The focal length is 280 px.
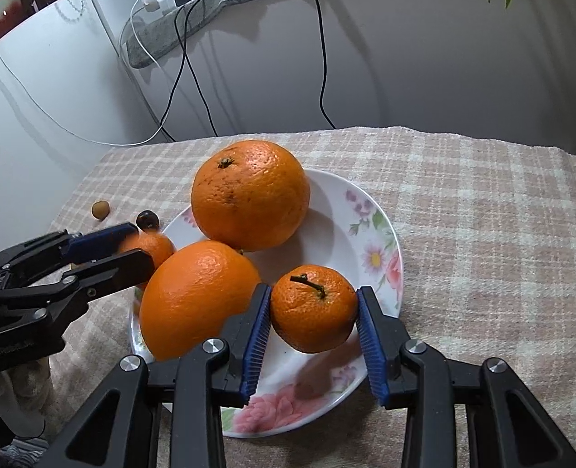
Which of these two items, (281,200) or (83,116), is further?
(83,116)

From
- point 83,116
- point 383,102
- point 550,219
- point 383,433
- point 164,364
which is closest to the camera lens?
point 164,364

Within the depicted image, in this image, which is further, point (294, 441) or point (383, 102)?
point (383, 102)

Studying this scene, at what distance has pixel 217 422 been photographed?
0.057 meters

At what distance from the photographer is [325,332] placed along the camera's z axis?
0.328 feet

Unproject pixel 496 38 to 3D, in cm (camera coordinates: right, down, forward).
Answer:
(25.1, -24.1, 20.6)

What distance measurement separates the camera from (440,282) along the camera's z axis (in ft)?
0.487

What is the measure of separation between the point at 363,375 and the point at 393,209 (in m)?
0.127

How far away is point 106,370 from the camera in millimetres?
178

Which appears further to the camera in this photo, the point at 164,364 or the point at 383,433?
the point at 383,433

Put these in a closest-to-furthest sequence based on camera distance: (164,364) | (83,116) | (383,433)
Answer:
(164,364) → (383,433) → (83,116)

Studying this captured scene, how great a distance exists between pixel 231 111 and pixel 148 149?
0.185m

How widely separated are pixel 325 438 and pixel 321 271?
0.295 ft

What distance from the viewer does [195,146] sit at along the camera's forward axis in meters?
0.352

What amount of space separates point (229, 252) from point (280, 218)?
0.106 ft

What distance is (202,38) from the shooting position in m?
0.381

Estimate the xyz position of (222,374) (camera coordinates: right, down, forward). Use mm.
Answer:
(-20, 41, 72)

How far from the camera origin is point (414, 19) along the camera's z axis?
244 mm

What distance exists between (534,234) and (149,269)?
24.6cm

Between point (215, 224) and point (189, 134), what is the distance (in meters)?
0.554

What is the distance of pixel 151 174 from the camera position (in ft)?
1.136

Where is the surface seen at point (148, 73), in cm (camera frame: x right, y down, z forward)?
(-32.0, -34.8, 49.1)

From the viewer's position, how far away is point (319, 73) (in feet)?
1.218
